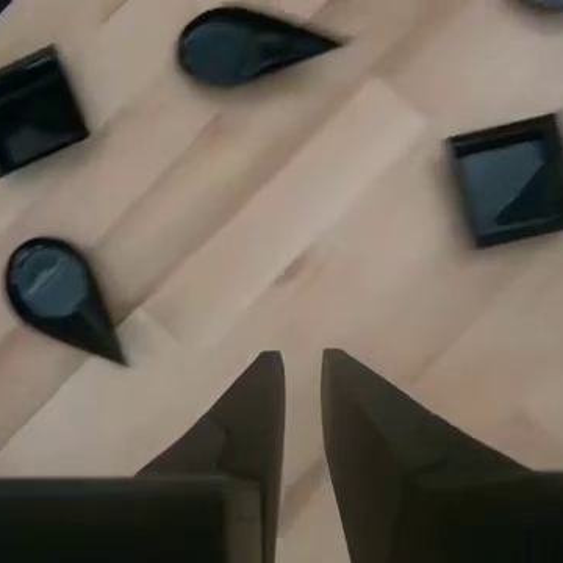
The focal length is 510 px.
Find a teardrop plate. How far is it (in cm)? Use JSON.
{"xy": [57, 297], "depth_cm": 27.1}
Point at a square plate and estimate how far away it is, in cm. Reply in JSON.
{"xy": [516, 177], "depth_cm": 26.3}
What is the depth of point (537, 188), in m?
0.262
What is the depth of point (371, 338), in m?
0.272
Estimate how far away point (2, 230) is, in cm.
29.4
